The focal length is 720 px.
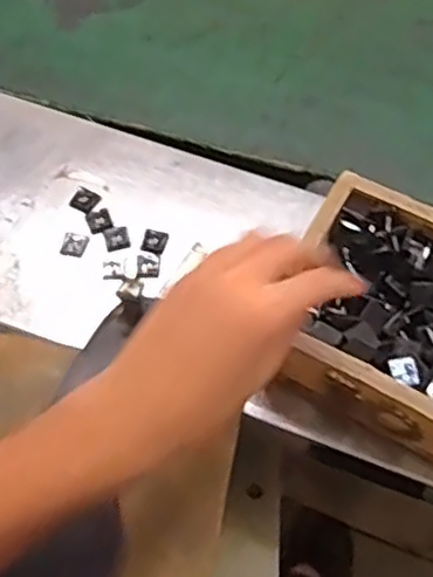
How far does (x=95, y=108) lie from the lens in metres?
0.685

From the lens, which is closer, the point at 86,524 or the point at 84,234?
the point at 86,524

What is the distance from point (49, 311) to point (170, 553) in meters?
0.195

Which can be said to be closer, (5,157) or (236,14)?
(5,157)

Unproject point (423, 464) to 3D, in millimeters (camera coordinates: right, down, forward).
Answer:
(141, 117, 498)

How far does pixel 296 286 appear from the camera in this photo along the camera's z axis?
0.377m

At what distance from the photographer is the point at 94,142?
617 millimetres

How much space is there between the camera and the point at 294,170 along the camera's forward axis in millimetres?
631

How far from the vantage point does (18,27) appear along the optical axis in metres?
0.749

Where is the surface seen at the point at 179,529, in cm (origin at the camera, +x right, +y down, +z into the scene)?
(-2.0, 13.7, 44.4)

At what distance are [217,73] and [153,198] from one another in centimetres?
18.2

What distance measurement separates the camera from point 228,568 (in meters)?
0.584

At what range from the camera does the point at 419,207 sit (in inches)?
20.32

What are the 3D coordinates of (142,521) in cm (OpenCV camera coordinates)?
(-4.1, 13.1, 44.3)

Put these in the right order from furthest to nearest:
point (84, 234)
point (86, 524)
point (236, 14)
point (236, 14) > point (84, 234) > point (86, 524)

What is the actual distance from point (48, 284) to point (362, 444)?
0.847ft

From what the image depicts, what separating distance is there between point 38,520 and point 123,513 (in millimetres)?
94

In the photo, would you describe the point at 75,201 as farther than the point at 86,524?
Yes

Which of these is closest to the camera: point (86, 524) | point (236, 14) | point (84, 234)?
point (86, 524)

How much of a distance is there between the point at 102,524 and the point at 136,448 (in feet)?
0.342

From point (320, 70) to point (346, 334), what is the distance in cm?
31.2

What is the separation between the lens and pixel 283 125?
2.167 feet

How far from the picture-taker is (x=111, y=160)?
1.995 ft
